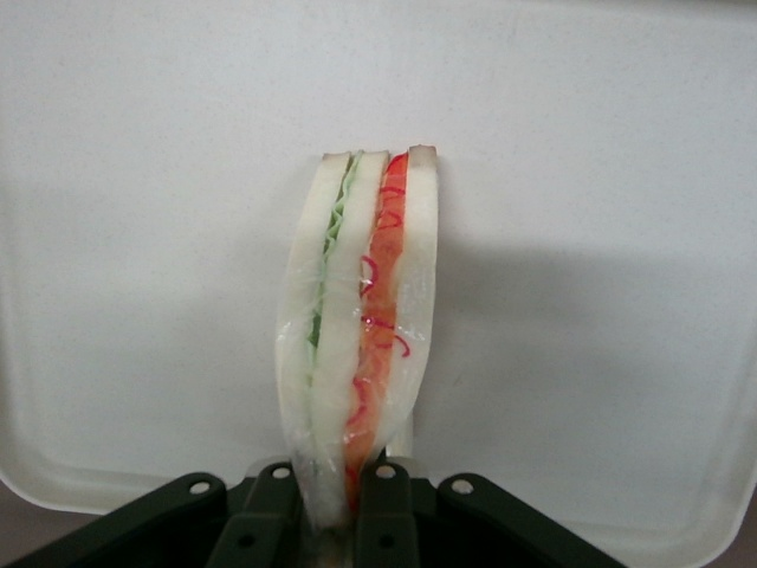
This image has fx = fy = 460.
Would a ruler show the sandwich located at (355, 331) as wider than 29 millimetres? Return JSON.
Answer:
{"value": true}
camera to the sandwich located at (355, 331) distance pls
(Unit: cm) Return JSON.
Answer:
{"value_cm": 13.4}
